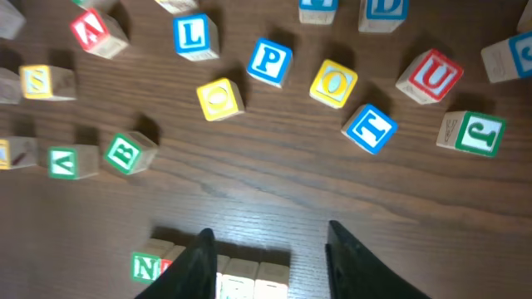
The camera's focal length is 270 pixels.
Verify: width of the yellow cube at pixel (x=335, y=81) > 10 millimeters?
yes
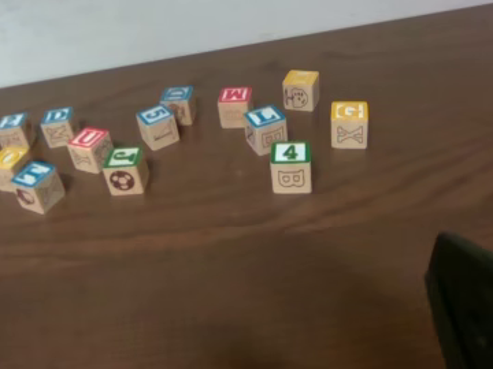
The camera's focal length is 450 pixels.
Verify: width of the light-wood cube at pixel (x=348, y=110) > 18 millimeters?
yes
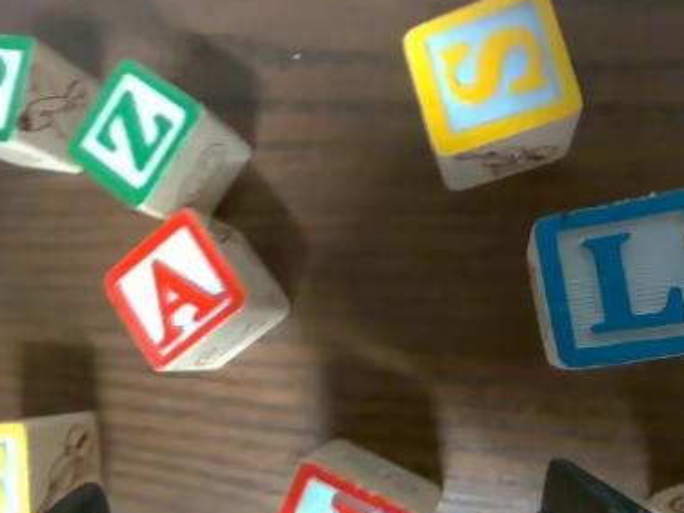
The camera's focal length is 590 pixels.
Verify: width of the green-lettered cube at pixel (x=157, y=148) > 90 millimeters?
no
